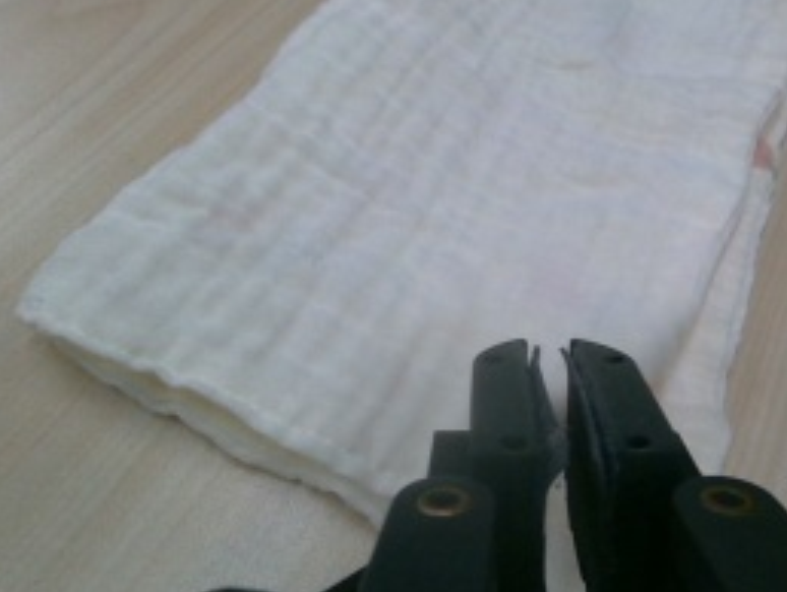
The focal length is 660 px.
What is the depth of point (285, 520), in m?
0.130
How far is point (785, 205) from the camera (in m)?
0.192
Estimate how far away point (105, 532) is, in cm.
12.4
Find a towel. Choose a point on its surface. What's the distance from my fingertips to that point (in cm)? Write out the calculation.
Where the fingertips would meet: pixel (541, 398), depth ≈ 11.4 cm
Towel: pixel (477, 178), depth ≈ 17.9 cm
Ahead = object depth - fingertip depth = 17.9 - 11.4 = 6.5 cm
Right of the fingertips ≈ -1.2 cm
Down from the fingertips ≈ -5.5 cm
Total distance = sqrt(ahead^2 + right^2 + down^2) = sqrt(6.5^2 + (-1.2)^2 + (-5.5)^2) = 8.6 cm
